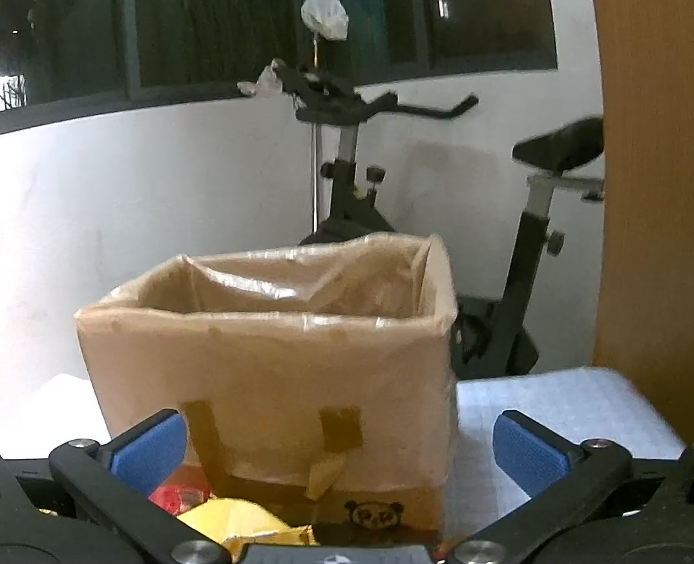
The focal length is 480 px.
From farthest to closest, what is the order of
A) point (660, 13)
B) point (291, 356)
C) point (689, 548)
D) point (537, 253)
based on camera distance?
point (537, 253)
point (660, 13)
point (291, 356)
point (689, 548)

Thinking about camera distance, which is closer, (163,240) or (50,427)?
(50,427)

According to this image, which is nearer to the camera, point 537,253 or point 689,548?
point 689,548

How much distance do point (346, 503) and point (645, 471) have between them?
0.313 m

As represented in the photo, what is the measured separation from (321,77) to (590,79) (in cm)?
75.7

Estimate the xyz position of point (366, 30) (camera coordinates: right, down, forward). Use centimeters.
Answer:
(7.6, -93.5, 163.2)

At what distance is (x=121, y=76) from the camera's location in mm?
1306

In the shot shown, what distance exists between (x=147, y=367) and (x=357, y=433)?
0.165 metres

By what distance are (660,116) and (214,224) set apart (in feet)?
4.176

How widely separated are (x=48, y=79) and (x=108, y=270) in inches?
24.40

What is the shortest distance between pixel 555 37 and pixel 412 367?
116.9 cm

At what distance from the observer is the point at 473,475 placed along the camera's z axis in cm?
45.2

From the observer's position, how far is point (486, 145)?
51.05 inches

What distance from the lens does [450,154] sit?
1389 mm

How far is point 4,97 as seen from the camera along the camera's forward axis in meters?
1.061

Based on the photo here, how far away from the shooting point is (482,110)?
1269 mm

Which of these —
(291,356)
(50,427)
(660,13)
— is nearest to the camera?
(291,356)

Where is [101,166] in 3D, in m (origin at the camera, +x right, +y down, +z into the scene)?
(-0.673, -0.321, 1.184)

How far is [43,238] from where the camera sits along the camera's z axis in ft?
3.574

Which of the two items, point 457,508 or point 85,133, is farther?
point 85,133

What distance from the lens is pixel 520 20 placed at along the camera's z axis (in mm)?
1162

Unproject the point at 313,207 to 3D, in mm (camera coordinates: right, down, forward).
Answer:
(-123, -270, 1750)

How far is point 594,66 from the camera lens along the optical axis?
1.012 meters
